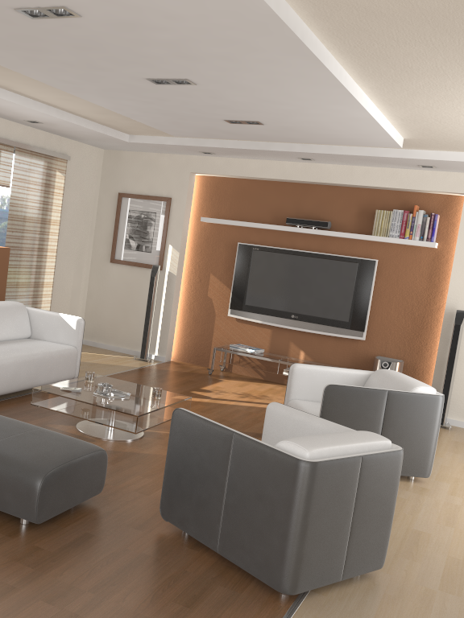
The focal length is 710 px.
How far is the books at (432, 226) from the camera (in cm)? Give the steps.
Edge pixels: (435, 213), (430, 242)
Actual span ≈ 30.2 cm
Span in the image = √((435 - 430)² + (242 - 213)²) = 29 px
Depth = focal length · actual span / span in the image = 710 · 30.2 / 29 = 739.4 cm
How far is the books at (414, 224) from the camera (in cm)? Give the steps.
Edge pixels: (417, 205), (411, 239)
Actual span ≈ 36.4 cm
Span in the image = √((417 - 411)² + (239 - 205)²) = 35 px
Depth = focal length · actual span / span in the image = 710 · 36.4 / 35 = 738.4 cm
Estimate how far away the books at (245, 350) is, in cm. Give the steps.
Edge pixels: (229, 347), (263, 352)
Actual span ≈ 39.6 cm
Span in the image = √((263 - 229)² + (352 - 347)²) = 34 px
Depth = focal length · actual span / span in the image = 710 · 39.6 / 34 = 826.9 cm
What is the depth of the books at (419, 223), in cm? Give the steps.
Edge pixels: (422, 210), (417, 240)
Actual span ≈ 32.0 cm
Span in the image = √((422 - 417)² + (240 - 210)²) = 30 px
Depth = focal length · actual span / span in the image = 710 · 32.0 / 30 = 757.3 cm
